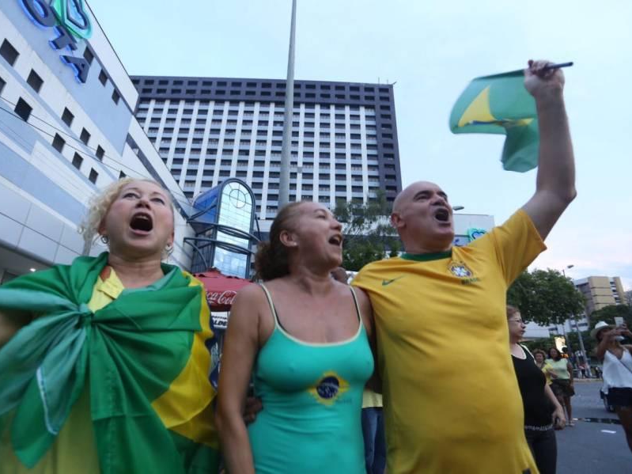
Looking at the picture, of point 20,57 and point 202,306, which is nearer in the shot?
point 202,306

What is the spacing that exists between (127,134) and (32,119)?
7631mm

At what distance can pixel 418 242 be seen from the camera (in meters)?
1.89

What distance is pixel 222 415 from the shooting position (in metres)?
1.27

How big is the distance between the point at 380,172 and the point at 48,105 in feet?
162

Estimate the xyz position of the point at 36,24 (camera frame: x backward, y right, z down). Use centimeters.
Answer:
(-1346, -1082, -825)

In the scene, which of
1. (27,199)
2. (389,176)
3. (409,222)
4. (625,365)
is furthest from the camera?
(389,176)

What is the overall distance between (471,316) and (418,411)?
0.44 m

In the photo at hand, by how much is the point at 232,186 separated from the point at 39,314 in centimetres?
2699

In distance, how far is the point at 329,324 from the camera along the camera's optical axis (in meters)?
1.48

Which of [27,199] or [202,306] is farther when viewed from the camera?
[27,199]

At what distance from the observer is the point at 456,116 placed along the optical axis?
213 centimetres

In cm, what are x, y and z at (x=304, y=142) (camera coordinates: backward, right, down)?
(-6098, -193, -1661)

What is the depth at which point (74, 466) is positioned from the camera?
114 cm

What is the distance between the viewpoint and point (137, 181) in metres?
1.80

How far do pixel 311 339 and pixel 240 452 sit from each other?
0.45 metres

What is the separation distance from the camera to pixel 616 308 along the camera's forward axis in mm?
50969

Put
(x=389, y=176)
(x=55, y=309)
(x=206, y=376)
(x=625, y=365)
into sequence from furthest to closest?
(x=389, y=176) > (x=625, y=365) > (x=206, y=376) > (x=55, y=309)

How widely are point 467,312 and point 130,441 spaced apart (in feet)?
4.42

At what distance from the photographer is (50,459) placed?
113 cm

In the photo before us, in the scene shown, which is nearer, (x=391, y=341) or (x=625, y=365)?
(x=391, y=341)

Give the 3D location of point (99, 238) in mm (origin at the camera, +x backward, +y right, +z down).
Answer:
(-1951, -1216, 8)

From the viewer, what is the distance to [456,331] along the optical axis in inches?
57.0
